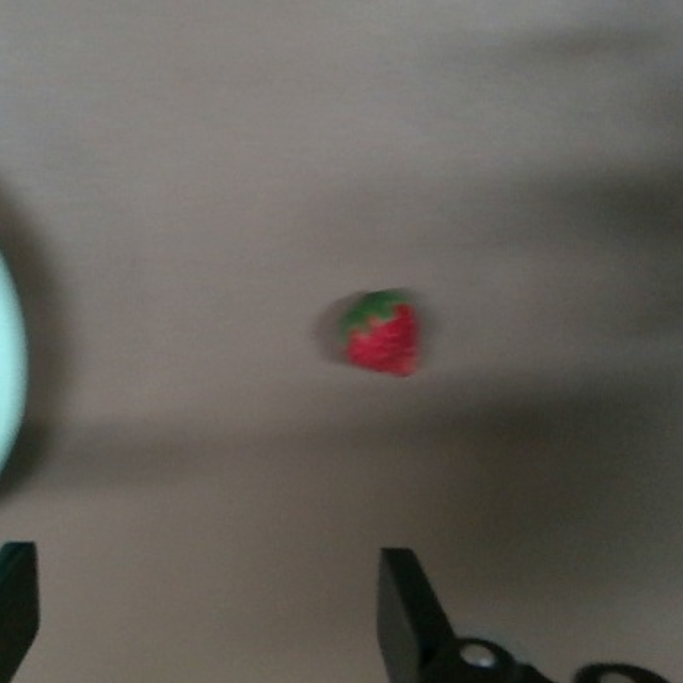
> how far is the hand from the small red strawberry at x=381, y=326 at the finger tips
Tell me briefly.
The gap is 5.6 inches.
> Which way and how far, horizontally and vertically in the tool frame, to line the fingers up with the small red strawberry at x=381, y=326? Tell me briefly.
It's 2.4 inches to the right and 2.2 inches up.
